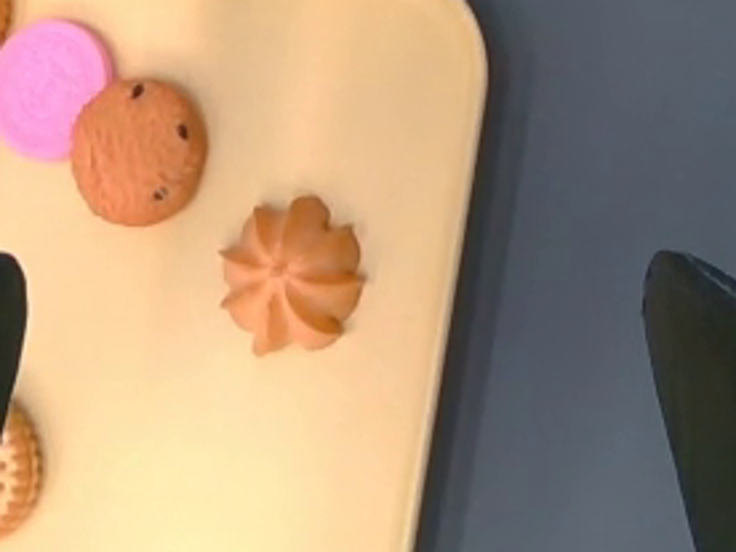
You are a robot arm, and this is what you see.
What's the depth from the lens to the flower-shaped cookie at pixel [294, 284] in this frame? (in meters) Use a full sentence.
Looking through the camera, the flower-shaped cookie at pixel [294, 284] is about 0.287 meters away.
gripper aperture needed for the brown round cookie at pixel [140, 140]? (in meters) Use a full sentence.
The physical width of the brown round cookie at pixel [140, 140] comes out to 0.040 meters.
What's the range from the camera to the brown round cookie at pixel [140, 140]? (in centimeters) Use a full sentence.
In this image, the depth of the brown round cookie at pixel [140, 140] is roughly 30.5 centimeters.
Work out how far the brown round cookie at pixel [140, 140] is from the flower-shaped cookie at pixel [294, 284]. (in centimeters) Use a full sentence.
The straight-line distance between the brown round cookie at pixel [140, 140] and the flower-shaped cookie at pixel [294, 284] is 6.3 centimeters.
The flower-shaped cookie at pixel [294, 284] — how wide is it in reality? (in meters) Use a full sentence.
The breadth of the flower-shaped cookie at pixel [294, 284] is about 0.037 meters.
